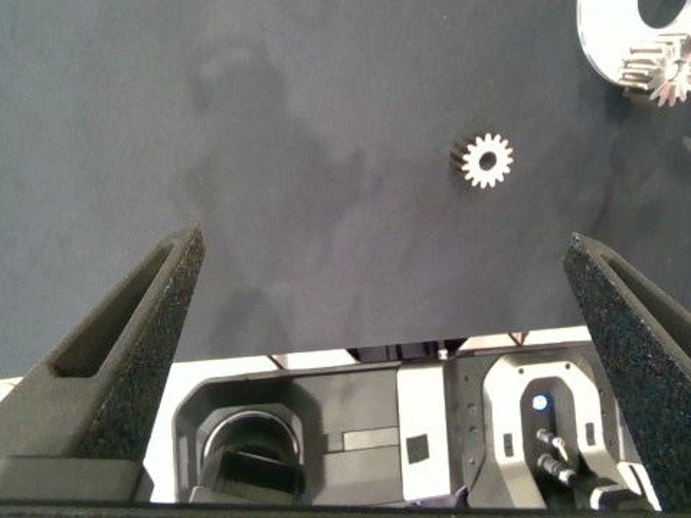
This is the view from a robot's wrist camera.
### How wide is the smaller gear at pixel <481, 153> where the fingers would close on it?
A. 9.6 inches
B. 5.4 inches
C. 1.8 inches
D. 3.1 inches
C.

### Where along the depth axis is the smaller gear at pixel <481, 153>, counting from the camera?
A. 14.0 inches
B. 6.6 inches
A.

